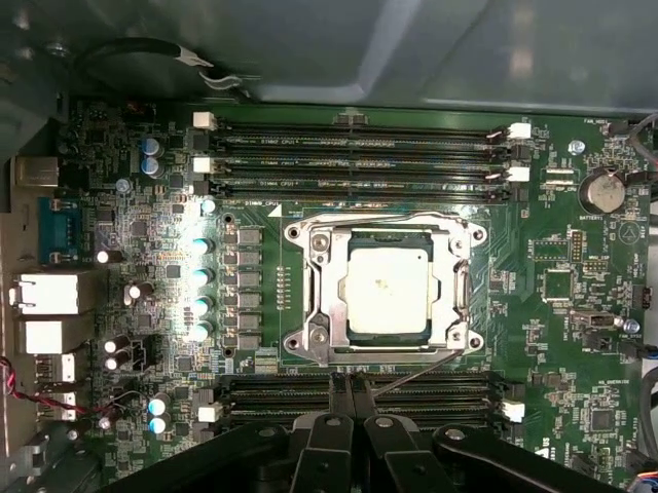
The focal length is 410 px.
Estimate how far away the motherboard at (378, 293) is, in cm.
21.4
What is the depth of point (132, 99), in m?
0.191
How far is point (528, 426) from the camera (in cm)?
22.0
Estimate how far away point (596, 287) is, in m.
0.219
